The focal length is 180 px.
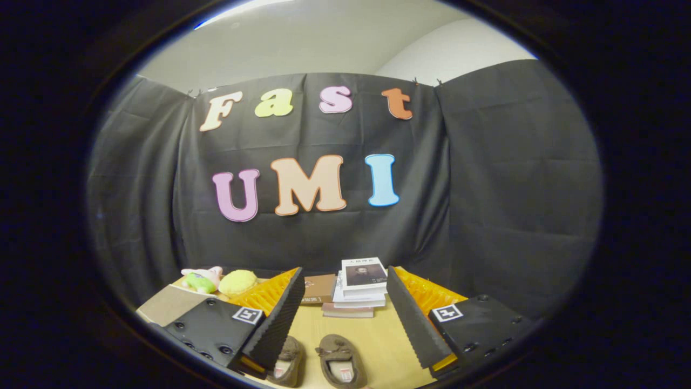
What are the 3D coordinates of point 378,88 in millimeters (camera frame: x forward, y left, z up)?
(896, -183, 813)

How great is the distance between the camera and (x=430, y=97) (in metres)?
0.922

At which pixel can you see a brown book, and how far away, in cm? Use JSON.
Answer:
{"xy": [319, 288], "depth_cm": 55.3}

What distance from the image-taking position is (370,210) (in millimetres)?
936

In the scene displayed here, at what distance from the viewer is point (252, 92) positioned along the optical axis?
78.4 cm

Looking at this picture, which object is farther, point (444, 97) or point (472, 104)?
point (444, 97)

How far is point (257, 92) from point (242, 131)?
1.044 ft

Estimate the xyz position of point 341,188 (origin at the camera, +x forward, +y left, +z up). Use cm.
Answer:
(90.6, 3.7, 7.4)

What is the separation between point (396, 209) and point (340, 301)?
62.6 cm

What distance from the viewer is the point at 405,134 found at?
935mm

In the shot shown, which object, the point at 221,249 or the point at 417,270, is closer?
the point at 221,249

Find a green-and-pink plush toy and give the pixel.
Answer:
(201,279)

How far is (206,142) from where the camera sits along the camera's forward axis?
75.9cm

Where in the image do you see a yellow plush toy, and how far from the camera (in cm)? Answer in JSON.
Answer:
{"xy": [238, 281], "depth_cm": 51.0}

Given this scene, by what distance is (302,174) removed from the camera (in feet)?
2.866

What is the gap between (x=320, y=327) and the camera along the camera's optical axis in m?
0.401

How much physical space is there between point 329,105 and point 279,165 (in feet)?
1.580

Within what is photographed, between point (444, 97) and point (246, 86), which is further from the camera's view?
point (444, 97)

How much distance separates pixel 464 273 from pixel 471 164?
742mm

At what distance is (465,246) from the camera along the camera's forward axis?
2.801 feet
